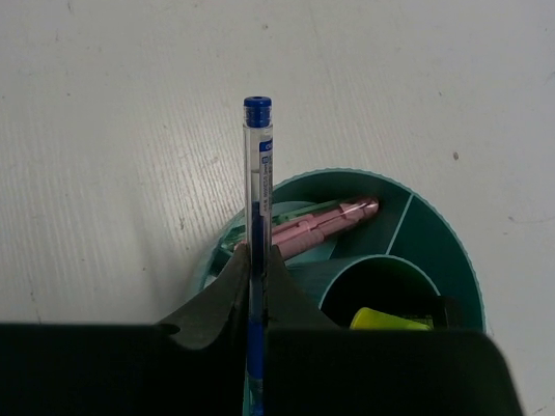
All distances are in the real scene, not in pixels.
| Euclidean the spot at (522, 359)–the spot at (393, 88) | 10 inches |
| the spot at (393, 88) depth from viewpoint | 13 inches |
| viewer distance to the spot at (446, 102) | 14 inches |
